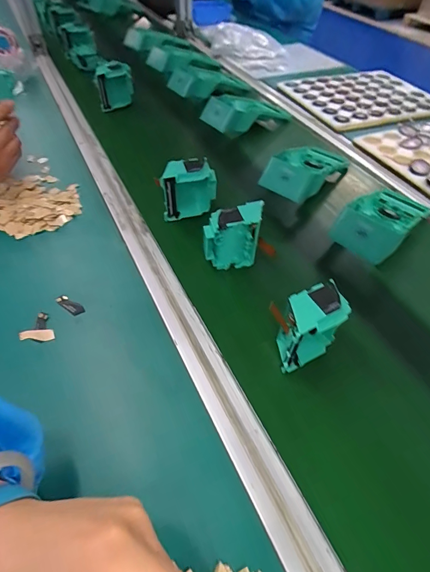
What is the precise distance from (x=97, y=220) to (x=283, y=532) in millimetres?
425

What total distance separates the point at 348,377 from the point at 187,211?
31.8 cm

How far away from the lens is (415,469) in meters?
0.39

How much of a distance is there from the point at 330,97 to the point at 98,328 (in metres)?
0.73

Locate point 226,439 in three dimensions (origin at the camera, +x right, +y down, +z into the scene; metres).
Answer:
(0.010, 0.138, 0.312)

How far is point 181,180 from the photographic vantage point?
46.6cm

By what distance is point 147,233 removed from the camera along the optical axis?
0.49m

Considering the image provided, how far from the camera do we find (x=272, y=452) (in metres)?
0.31

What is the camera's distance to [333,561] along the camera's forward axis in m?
0.26

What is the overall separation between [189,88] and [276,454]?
0.77m

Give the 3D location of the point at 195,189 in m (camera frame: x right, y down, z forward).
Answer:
(-0.028, -0.136, 0.489)

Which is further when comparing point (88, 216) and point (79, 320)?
point (88, 216)

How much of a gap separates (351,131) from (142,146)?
1.675 feet

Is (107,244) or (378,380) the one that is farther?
(107,244)

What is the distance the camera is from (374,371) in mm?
408

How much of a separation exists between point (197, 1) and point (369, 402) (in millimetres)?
1256

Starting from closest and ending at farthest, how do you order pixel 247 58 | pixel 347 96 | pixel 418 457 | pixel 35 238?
pixel 418 457 < pixel 35 238 < pixel 347 96 < pixel 247 58

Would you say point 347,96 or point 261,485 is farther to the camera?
point 347,96

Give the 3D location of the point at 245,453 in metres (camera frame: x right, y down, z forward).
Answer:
(0.027, 0.147, 0.303)

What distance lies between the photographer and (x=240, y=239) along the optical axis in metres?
0.42

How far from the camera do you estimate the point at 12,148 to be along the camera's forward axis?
1.617ft

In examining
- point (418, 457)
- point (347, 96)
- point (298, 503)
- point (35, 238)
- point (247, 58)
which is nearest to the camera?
point (298, 503)

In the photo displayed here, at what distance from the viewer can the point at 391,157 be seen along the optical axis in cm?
62.5
